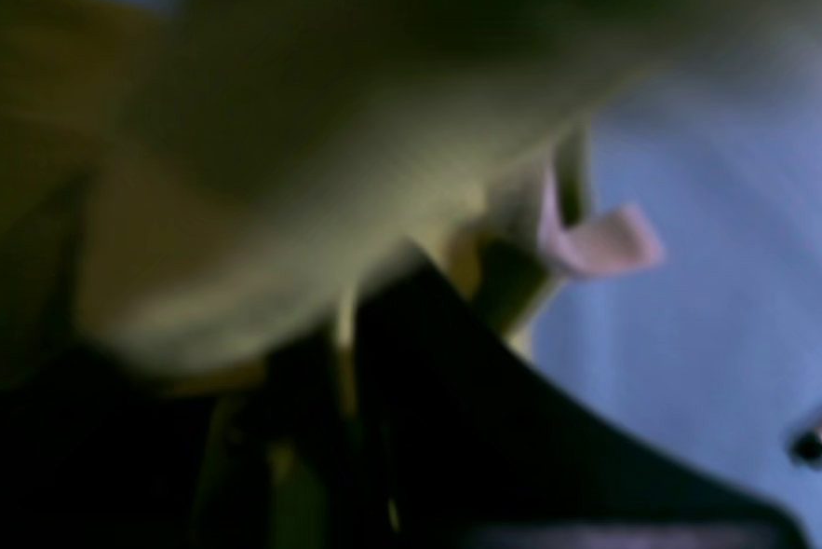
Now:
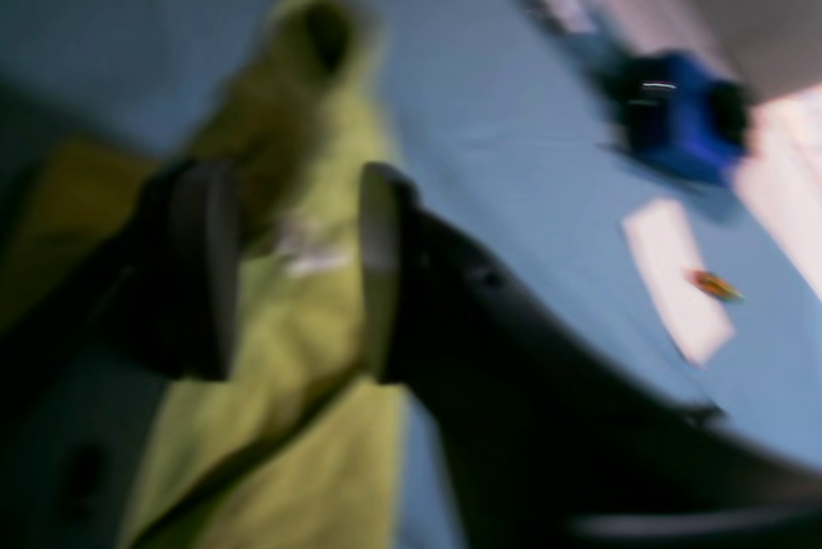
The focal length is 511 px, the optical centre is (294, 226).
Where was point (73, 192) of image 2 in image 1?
[48, 45]
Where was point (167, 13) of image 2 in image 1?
out of view
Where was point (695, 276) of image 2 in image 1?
out of view
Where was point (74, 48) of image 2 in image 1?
out of view
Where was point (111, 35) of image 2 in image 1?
out of view
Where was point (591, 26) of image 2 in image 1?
out of view
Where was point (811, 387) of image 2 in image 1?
out of view
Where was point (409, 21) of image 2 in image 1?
out of view
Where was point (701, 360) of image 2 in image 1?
out of view
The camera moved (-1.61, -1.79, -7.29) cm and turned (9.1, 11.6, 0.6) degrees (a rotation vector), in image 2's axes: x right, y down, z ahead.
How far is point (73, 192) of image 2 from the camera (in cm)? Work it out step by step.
Match in image 1: (48, 45)
Lens distortion: small
With the camera's turn undone = (48, 45) rotated by (-9.1, -11.6, -0.6) degrees = (-82, 119)
Disparity in x = -82 - 73 = -155 px
Pixels from centre = -82 - 294 = -376 px
Depth = (focal length * move right - pixels from centre * move ahead) / disparity = (511 * (-1.61) - (-376) * (-7.29)) / (-155) = (-822.71 - 2741.04) / (-155) = -3563.75 / (-155) = 23.0 cm
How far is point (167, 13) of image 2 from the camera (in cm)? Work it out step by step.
Match in image 1: out of view, so can't triangulate
Depth ≈ 27.6 cm
